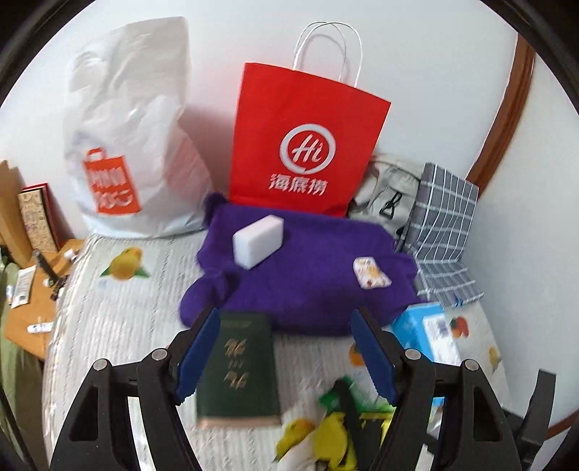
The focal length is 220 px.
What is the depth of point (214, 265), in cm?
27.9
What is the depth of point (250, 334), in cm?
20.8
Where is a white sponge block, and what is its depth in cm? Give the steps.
Location: (258, 241)
Endpoints: (233, 257), (284, 222)
Span in pixels = sqrt((284 - 233)^2 + (257 - 222)^2) = 62 px
Real span: about 9.2 cm
Depth = focal length * real span / span in pixels = 220 * 9.2 / 62 = 32.6 cm
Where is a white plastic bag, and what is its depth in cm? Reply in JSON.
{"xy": [134, 145], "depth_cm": 18.2}
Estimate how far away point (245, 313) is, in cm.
22.3
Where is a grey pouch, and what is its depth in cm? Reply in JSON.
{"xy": [389, 196], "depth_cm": 41.1}
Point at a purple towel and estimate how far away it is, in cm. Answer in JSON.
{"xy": [308, 275], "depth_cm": 34.9}
